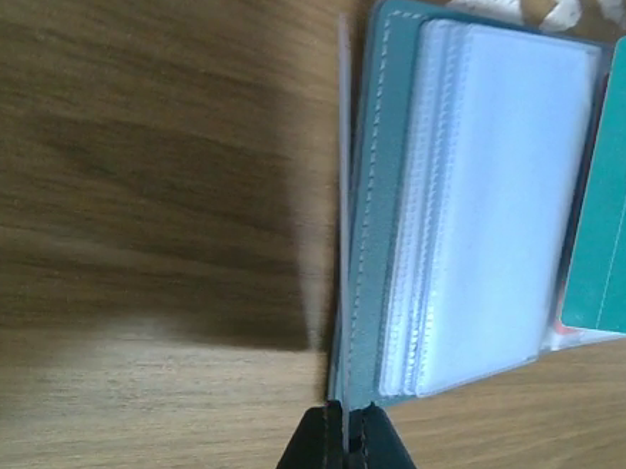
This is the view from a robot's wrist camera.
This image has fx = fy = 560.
* **true distance the point at <166, 148> to the point at <260, 459>:** 82 mm.
* **depth separation the point at <166, 148> to the point at <534, 96>:** 32 mm.
* **camera depth of the point at <253, 352>:** 132 mm.
* **the point at <602, 136> depth from viewpoint:** 155 mm.
* **the point at <375, 113> camera depth:** 125 mm.
* **estimated depth of the point at <605, 99>:** 153 mm.
